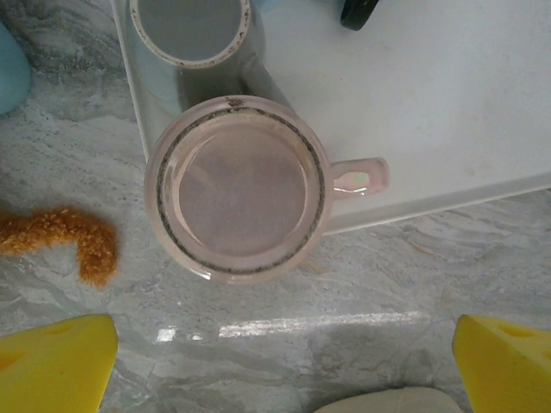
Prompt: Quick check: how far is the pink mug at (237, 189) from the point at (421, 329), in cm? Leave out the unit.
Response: 24.3

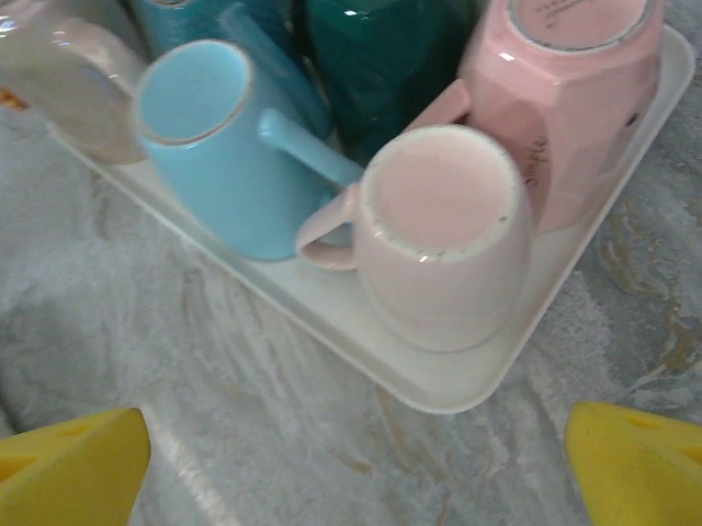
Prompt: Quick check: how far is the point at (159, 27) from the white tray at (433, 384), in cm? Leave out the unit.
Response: 23.1

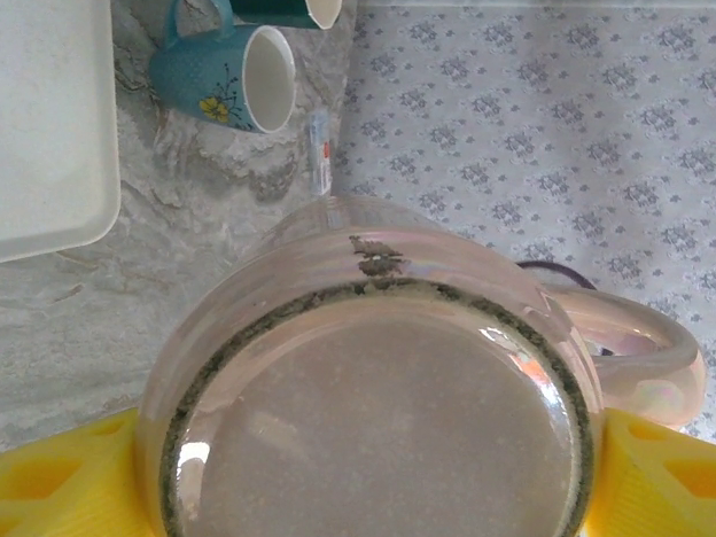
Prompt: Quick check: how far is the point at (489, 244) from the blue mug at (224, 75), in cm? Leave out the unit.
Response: 55.7

